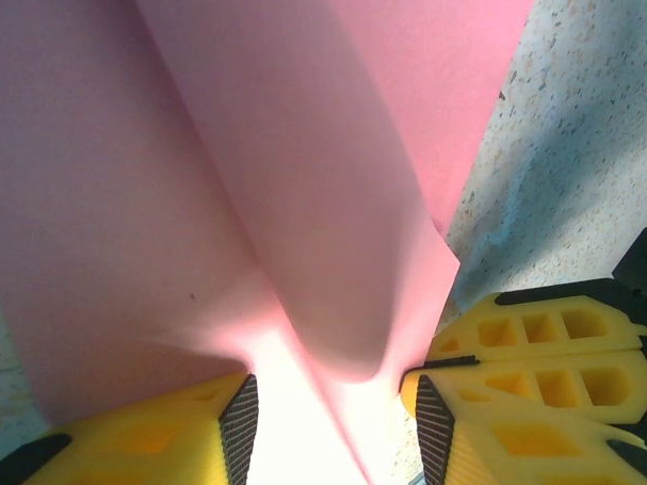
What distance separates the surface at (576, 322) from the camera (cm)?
approximately 12.1 cm
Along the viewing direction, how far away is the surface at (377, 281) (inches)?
approximately 3.7 in
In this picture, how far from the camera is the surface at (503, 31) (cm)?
approximately 8.9 cm
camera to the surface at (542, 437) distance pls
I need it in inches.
approximately 2.6 in
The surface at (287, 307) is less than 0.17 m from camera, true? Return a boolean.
true
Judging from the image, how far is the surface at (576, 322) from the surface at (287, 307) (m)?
approximately 0.090 m
